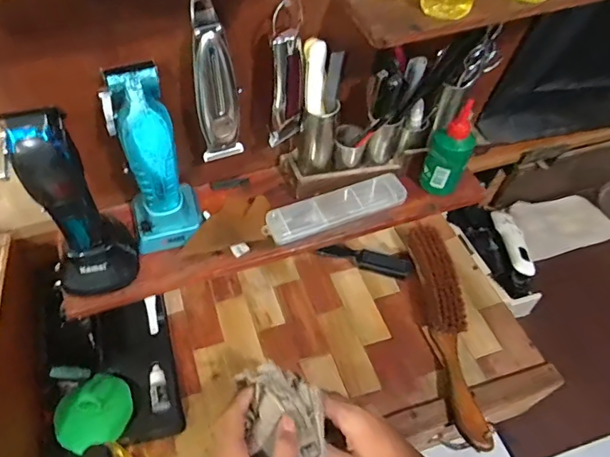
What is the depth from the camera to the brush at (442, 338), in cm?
53.5
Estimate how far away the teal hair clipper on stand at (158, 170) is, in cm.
43.6
